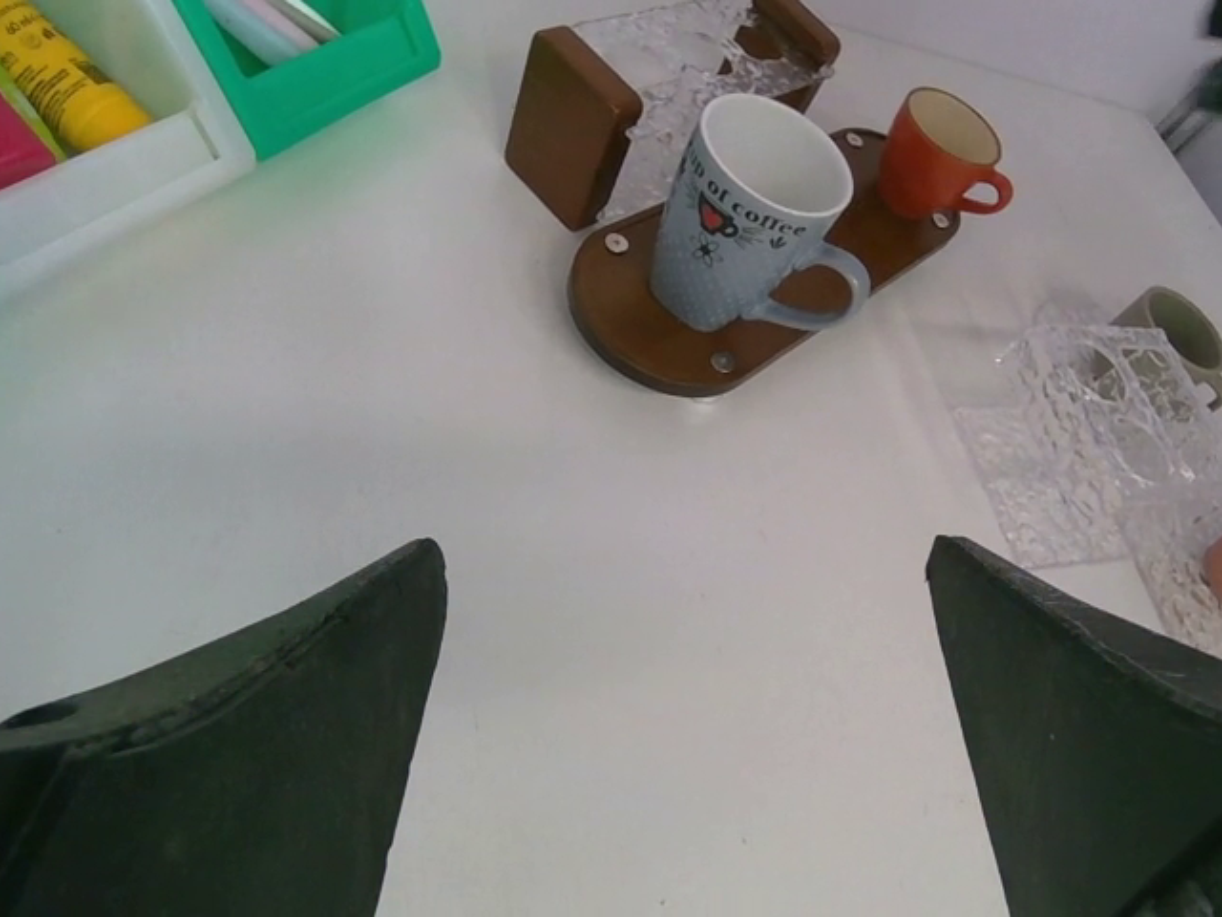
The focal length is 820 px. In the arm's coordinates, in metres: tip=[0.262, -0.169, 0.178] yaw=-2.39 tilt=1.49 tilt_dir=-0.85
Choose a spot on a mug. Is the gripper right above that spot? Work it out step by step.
Mug: at (707, 285)
Going straight down, the gripper lands at: (498, 774)
Error right in the picture ~ 0.050 m
Error up in the picture ~ 0.194 m
Picture right, in the arm's axes = (cos(yaw), sin(yaw)) = (cos(-2.39), sin(-2.39)) = (-0.731, -0.683)
Picture up, in the arm's axes = (-sin(yaw), cos(yaw)) = (0.683, -0.731)
Move = error right * picture right + error up * picture up = 0.050 * (-0.731, -0.683) + 0.194 * (0.683, -0.731) = (0.096, -0.176) m
Goal = tip + move = (0.262, -0.169) + (0.096, -0.176) = (0.358, -0.345) m
Distance to move = sqrt(0.096**2 + (-0.176)**2) = 0.200 m
Lined up (within 0.02 m)? 0.200 >= 0.02, so no
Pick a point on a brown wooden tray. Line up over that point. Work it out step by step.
Brown wooden tray: at (695, 363)
Going straight down, the gripper lands at: (498, 774)
Error right in the picture ~ 0.058 m
Error up in the picture ~ 0.178 m
Picture right, in the arm's axes = (cos(yaw), sin(yaw)) = (cos(-2.39), sin(-2.39)) = (-0.731, -0.683)
Picture up, in the arm's axes = (-sin(yaw), cos(yaw)) = (0.683, -0.731)
Move = error right * picture right + error up * picture up = 0.058 * (-0.731, -0.683) + 0.178 * (0.683, -0.731) = (0.079, -0.170) m
Goal = tip + move = (0.262, -0.169) + (0.079, -0.170) = (0.341, -0.339) m
Distance to move = sqrt(0.079**2 + (-0.170)**2) = 0.187 m
Lined up already (within 0.02 m)? 0.187 >= 0.02, so no
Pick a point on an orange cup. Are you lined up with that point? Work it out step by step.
Orange cup: at (944, 148)
Going straight down, the gripper lands at: (498, 774)
Error right in the picture ~ 0.187 m
Error up in the picture ~ 0.340 m
Picture right, in the arm's axes = (cos(yaw), sin(yaw)) = (cos(-2.39), sin(-2.39)) = (-0.731, -0.683)
Picture up, in the arm's axes = (-sin(yaw), cos(yaw)) = (0.683, -0.731)
Move = error right * picture right + error up * picture up = 0.187 * (-0.731, -0.683) + 0.340 * (0.683, -0.731) = (0.096, -0.376) m
Goal = tip + move = (0.262, -0.169) + (0.096, -0.376) = (0.358, -0.545) m
Distance to move = sqrt(0.096**2 + (-0.376)**2) = 0.388 m
Lined up (within 0.02 m)? 0.388 >= 0.02, so no
